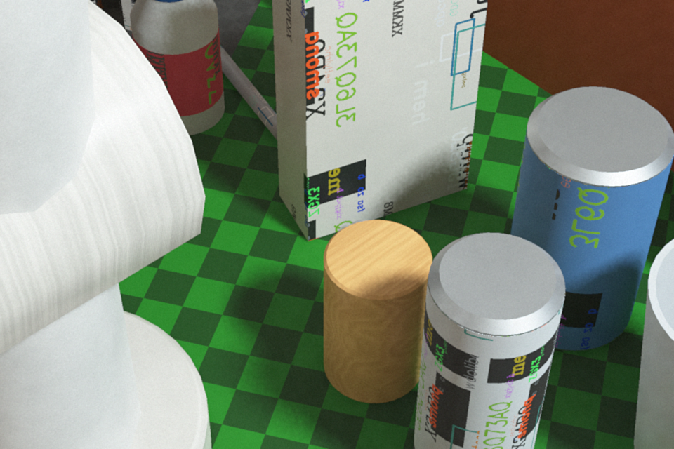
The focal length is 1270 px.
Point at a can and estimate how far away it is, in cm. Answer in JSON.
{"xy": [593, 203], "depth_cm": 55.5}
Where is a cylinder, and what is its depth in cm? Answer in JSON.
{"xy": [374, 309], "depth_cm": 56.0}
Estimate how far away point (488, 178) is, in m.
0.721
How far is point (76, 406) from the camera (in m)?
0.500
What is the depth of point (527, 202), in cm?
58.4
